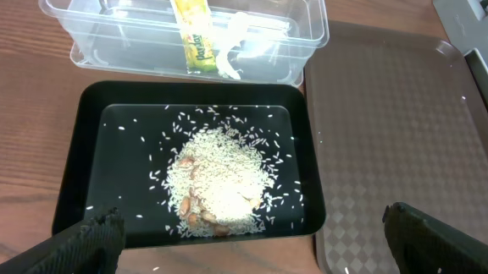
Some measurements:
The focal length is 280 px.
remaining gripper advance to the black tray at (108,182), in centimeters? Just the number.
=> 18
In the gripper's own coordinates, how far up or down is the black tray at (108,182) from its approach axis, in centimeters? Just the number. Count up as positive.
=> -13
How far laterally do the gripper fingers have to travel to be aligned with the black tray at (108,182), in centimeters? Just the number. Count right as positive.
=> -16
